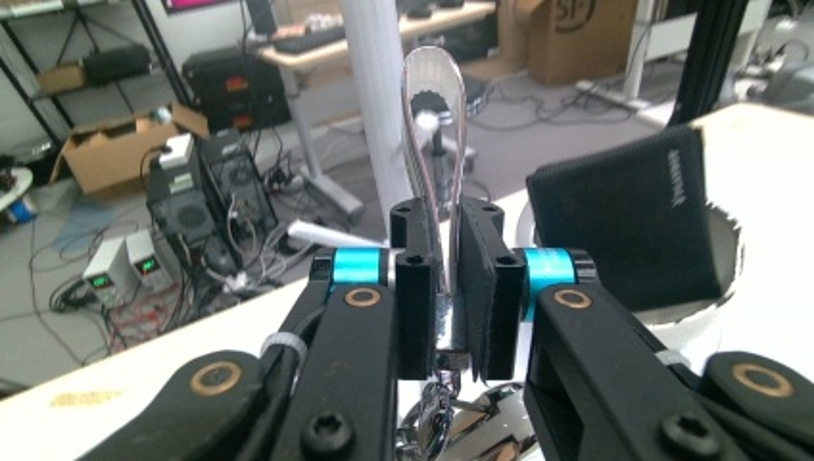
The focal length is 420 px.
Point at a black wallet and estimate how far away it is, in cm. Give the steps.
Position in the image: (621, 196)
Edges: (540, 239), (704, 211)
Size in pixels = sqrt((704 - 540)**2 + (239 - 211)**2) = 166 px
True size ~ 9.6 cm
Distance from the camera = focal length * true size / size in pixels = 420 * 9.6 / 166 = 24.3 cm
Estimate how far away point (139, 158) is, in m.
1.979
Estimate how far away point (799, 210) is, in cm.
37.7
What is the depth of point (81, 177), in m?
1.922
